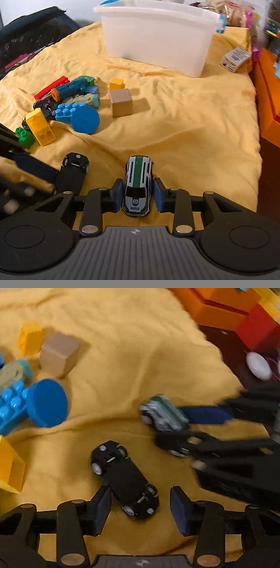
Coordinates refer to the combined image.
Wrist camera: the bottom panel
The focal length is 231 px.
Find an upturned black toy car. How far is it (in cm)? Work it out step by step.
Location: (125, 480)
Opposite edges: (98, 446), (152, 515)
Apparent size = √((152 - 98)² + (515 - 446)²) = 88 px
Real size ≈ 6.5 cm
Distance from the camera = focal length × real size / apparent size = 231 × 6.5 / 88 = 17.1 cm
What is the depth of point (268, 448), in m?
0.130
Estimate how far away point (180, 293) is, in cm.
34.4
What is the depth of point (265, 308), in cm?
33.3
